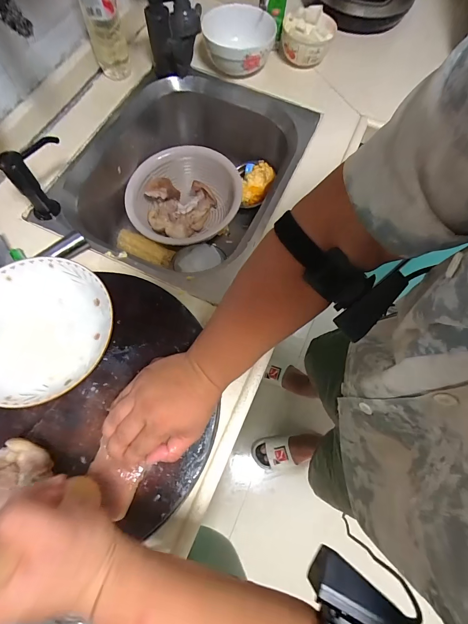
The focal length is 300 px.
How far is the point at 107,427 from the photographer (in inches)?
13.36

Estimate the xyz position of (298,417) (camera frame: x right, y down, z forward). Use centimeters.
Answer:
(26.5, 43.4, 123.6)

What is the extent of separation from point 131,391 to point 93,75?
72.3cm

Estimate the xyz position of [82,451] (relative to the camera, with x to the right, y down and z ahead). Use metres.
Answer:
(-0.188, 0.173, 0.372)

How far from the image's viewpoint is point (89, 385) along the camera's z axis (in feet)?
1.324

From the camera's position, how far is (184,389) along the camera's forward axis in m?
0.326

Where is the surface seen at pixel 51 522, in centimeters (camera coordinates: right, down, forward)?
(-12.6, 14.5, 20.6)

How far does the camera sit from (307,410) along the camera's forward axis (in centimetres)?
123.8

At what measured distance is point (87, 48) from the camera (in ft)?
2.036

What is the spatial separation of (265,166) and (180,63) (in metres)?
0.284

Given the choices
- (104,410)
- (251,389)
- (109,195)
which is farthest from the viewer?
(109,195)

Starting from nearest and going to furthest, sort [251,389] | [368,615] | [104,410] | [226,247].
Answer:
[368,615], [104,410], [251,389], [226,247]

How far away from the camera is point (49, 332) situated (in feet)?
1.384

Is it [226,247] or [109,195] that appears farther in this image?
[226,247]

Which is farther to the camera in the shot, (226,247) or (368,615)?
(226,247)

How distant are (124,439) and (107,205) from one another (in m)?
0.510

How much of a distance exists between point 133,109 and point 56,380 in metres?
0.620

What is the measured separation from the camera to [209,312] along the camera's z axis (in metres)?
0.491

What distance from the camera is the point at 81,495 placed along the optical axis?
0.268 m

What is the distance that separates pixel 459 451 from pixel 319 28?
0.825m

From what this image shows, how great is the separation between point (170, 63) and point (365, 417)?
80.2 centimetres

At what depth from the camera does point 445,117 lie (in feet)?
0.565

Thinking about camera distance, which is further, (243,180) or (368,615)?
(243,180)
